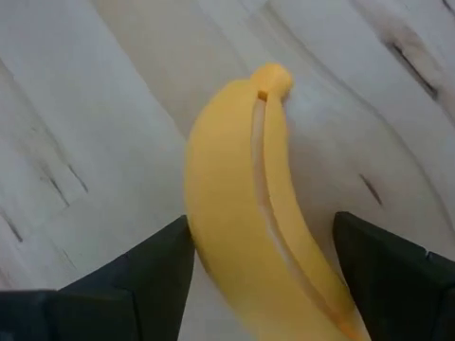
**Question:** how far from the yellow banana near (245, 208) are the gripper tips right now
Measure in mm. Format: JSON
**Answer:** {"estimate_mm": 26}

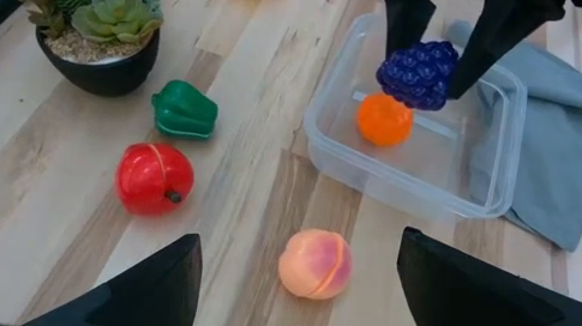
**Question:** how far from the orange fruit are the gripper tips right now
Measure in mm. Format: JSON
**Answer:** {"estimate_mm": 275}

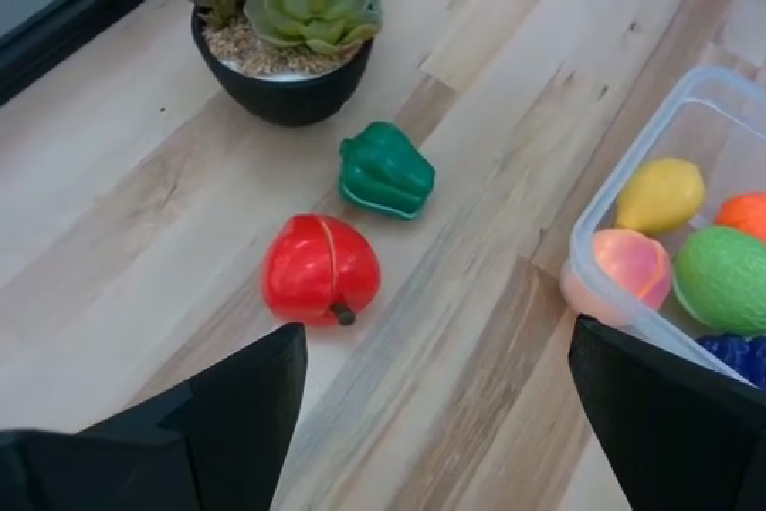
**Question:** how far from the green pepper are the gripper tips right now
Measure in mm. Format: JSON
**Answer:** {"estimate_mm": 158}

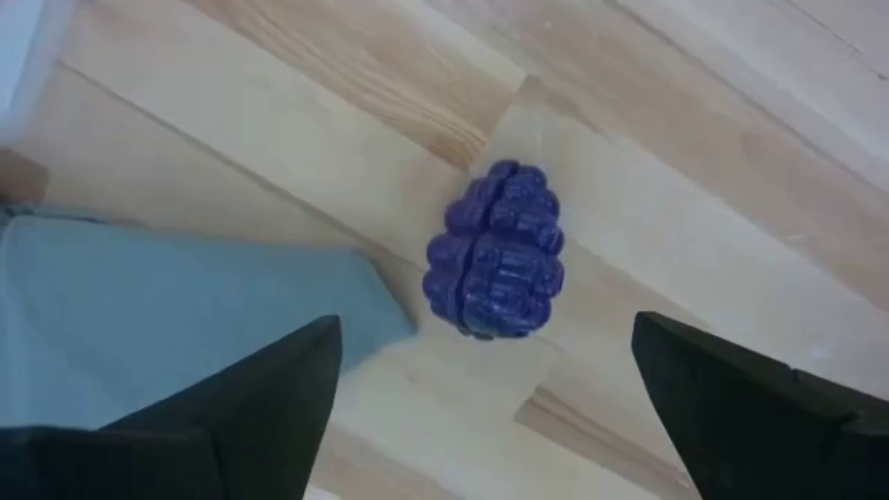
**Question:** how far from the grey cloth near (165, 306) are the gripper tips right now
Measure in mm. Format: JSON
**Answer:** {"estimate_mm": 133}

